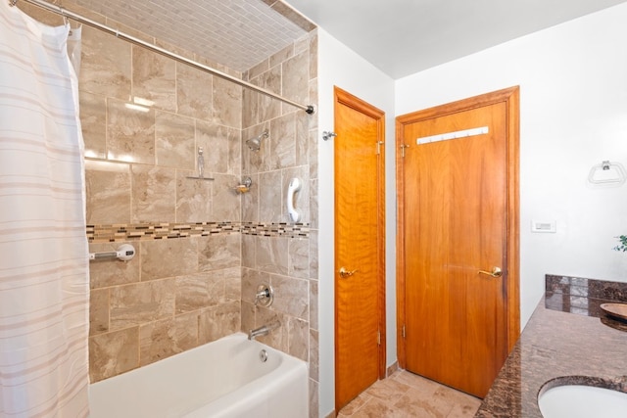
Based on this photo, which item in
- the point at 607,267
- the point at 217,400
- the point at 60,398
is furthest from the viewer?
the point at 607,267

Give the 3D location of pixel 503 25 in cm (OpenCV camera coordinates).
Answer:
(117, -113, 176)

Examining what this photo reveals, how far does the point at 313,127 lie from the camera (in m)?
1.79

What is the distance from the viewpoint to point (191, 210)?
1.98 metres

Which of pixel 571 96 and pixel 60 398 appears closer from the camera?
pixel 60 398

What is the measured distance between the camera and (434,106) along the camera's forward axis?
7.38 feet

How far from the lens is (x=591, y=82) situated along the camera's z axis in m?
1.64

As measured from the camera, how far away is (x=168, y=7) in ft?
5.17

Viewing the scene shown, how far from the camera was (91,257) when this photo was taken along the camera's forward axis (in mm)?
1502

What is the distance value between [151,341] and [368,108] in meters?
2.19

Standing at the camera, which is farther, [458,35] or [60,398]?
[458,35]

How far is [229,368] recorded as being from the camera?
202 cm

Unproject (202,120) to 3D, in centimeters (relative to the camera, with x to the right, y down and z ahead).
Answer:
(-80, -63, 205)

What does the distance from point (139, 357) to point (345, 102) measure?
2.10m

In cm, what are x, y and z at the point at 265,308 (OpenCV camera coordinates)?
(-35, 72, 204)

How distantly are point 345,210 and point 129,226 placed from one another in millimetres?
1351

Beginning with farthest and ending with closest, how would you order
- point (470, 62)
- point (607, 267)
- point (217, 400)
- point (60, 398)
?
point (470, 62) > point (607, 267) > point (217, 400) > point (60, 398)

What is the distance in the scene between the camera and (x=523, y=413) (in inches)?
25.9

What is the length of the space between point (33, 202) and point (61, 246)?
0.54 feet

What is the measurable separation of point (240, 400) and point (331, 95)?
5.86 feet

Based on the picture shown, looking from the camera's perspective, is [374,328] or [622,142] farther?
[374,328]

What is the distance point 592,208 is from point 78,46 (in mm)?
2581

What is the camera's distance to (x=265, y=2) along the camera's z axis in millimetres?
1549
